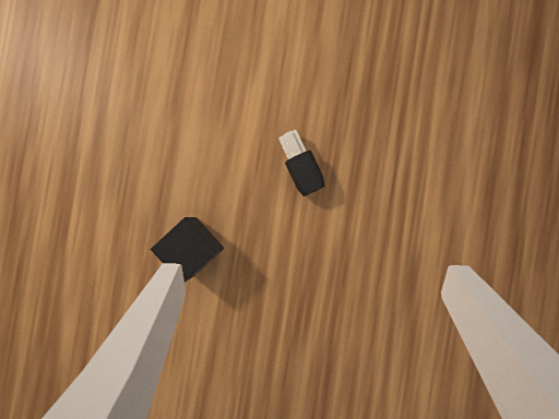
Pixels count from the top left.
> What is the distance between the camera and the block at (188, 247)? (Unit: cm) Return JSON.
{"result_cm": 20.5}
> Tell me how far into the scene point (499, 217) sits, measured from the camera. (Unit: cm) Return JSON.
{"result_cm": 22.8}
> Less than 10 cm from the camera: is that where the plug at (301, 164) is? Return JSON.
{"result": false}
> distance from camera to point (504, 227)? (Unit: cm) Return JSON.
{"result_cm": 22.8}
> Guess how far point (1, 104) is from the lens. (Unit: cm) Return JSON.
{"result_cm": 23.7}
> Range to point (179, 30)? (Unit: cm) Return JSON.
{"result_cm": 23.5}
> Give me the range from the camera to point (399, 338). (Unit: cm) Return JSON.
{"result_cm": 22.8}
